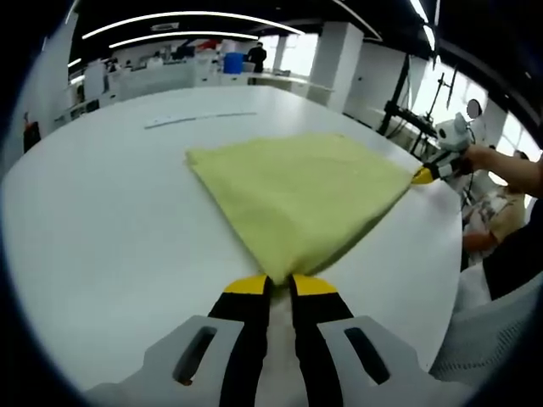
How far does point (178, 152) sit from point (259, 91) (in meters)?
0.704

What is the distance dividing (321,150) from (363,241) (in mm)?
188

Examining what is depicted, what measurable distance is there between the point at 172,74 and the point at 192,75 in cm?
11.9

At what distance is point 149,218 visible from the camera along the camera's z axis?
0.141 m

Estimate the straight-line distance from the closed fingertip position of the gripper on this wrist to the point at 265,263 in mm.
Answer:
8

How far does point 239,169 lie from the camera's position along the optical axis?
0.698ft

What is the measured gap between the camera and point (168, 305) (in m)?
0.091

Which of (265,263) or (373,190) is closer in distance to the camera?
(265,263)

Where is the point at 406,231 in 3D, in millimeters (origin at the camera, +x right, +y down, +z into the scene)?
(171, 43, 195)

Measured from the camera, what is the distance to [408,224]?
20.6 centimetres

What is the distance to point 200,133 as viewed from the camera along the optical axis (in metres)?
0.297

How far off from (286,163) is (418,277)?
226 millimetres

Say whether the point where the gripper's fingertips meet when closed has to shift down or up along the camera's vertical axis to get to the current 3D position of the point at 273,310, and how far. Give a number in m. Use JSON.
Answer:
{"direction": "down", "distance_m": 0.027}

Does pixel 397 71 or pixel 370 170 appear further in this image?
pixel 397 71

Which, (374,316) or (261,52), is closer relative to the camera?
(374,316)

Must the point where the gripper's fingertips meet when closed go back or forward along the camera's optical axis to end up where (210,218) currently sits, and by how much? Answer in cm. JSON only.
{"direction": "forward", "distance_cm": 3.4}

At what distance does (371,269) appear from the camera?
0.476 ft

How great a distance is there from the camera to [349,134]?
0.466 meters

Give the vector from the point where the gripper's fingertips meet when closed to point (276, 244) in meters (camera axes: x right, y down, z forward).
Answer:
(0.000, -0.015, 0.013)

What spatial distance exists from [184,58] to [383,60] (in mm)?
5601

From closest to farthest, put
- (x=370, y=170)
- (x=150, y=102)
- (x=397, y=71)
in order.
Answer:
(x=370, y=170) < (x=150, y=102) < (x=397, y=71)

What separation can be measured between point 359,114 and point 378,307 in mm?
5138

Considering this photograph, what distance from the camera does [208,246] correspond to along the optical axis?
136 mm

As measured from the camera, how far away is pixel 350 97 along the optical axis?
4.152 metres

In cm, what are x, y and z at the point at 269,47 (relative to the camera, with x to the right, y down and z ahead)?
(-33.5, -520.6, 458.2)

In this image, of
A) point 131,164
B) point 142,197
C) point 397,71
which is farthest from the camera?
point 397,71

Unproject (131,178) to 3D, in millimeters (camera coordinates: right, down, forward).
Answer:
(-190, -26, 174)
